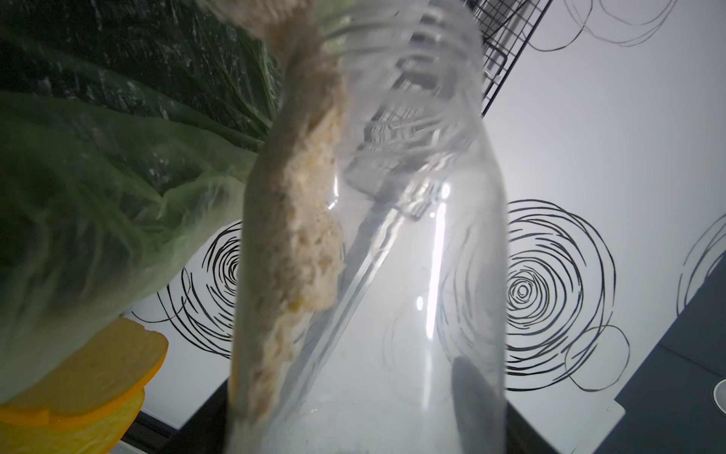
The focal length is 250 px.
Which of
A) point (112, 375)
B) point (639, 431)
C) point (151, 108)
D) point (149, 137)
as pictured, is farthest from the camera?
point (639, 431)

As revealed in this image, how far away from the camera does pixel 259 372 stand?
7.2cm

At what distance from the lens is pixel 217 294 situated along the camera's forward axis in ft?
1.442

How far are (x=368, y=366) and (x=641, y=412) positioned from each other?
0.747 m

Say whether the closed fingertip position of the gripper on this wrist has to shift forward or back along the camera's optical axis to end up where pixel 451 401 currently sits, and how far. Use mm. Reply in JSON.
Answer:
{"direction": "back", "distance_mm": 27}

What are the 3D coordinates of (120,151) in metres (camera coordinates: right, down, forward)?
(-0.095, -0.028, 0.103)

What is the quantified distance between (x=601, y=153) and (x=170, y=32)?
1.895ft

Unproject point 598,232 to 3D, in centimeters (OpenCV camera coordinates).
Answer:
(41.5, 1.1, 43.1)

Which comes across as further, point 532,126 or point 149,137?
point 532,126

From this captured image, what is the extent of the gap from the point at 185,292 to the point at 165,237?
0.423m

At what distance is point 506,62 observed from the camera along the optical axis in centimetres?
39.6

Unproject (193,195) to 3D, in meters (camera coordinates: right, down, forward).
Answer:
(-0.069, -0.012, 0.108)

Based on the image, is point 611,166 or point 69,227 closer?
point 69,227

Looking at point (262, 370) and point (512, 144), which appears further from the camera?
point (512, 144)

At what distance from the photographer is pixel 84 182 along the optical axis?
0.081 metres

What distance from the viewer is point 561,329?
1.487ft

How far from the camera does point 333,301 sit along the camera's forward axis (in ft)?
0.231

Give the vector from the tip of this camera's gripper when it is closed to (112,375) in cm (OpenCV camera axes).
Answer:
(-22.4, 7.7, 13.7)

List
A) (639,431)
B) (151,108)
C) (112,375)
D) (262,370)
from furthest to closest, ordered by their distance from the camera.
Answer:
(639,431), (112,375), (151,108), (262,370)

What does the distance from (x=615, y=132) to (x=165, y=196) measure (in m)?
0.602

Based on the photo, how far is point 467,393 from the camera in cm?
8.4

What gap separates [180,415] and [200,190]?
542 mm

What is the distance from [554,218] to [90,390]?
61.6 centimetres

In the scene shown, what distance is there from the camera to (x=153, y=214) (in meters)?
0.092

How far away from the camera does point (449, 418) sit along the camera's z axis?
65 millimetres

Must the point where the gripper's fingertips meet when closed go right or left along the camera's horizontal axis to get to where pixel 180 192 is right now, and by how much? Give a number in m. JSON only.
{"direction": "left", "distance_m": 0.073}

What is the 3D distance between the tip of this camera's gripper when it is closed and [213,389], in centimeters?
49.8
